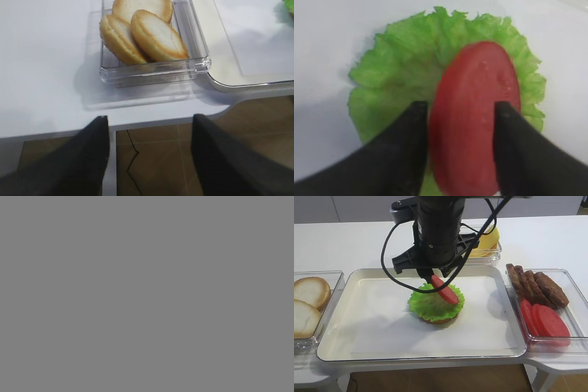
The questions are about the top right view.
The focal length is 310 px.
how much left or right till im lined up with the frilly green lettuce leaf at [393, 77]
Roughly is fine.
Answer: 4 centimeters left
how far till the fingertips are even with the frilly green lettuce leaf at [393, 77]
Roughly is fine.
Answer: around 6 centimeters
